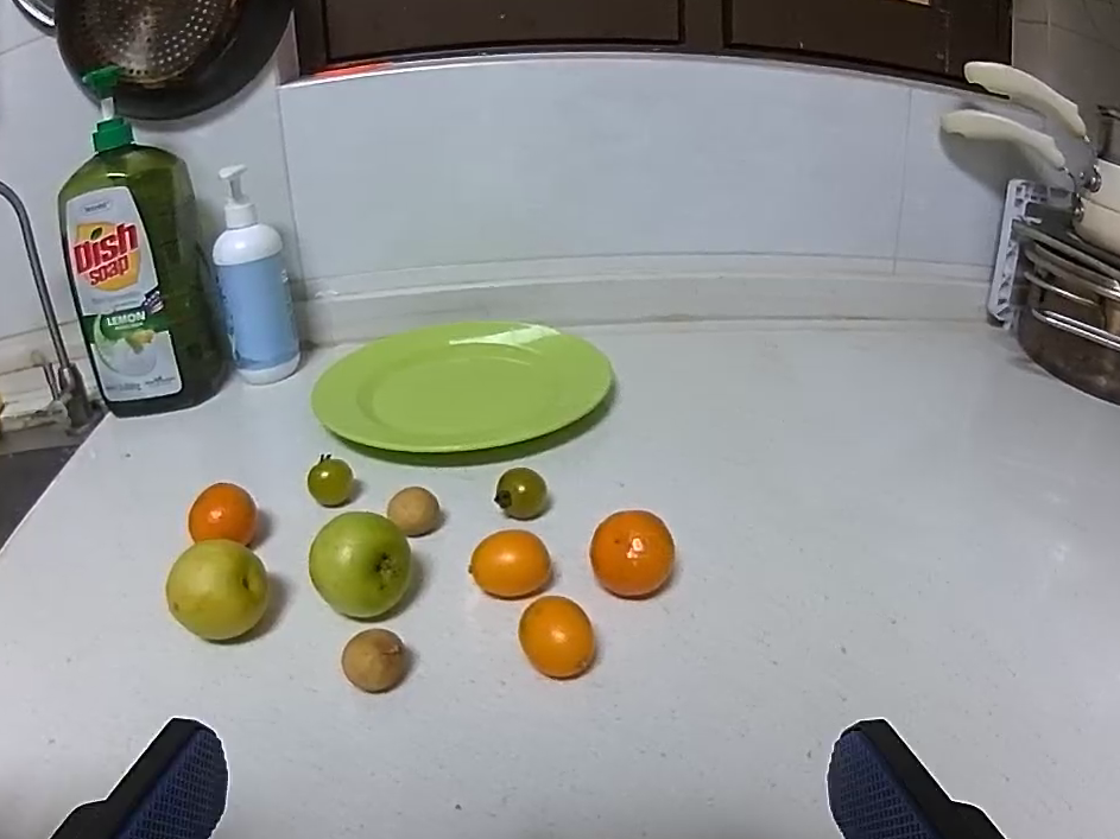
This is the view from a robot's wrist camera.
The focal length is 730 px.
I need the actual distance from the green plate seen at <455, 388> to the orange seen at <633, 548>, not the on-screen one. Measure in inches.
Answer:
That's roughly 10 inches.
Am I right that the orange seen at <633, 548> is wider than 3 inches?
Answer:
No
